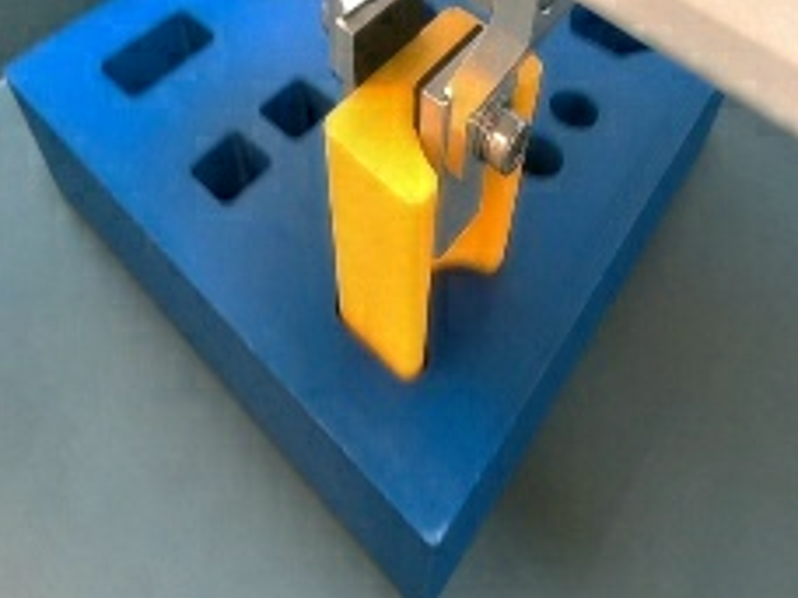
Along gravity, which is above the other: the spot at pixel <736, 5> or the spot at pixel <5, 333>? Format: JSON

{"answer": "spot at pixel <736, 5>"}

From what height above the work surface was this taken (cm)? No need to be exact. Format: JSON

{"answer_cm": 18}

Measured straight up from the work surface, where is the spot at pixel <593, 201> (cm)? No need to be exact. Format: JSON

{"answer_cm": 5}

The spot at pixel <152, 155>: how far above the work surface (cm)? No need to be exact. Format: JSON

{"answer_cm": 5}

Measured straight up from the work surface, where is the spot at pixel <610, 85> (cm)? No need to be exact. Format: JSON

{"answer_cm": 5}

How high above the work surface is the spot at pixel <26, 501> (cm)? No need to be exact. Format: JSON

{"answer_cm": 0}

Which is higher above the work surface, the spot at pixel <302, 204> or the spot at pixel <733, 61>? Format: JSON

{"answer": "spot at pixel <733, 61>"}

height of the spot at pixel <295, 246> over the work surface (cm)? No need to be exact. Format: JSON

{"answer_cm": 5}

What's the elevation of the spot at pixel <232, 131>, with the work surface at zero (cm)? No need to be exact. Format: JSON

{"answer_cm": 5}

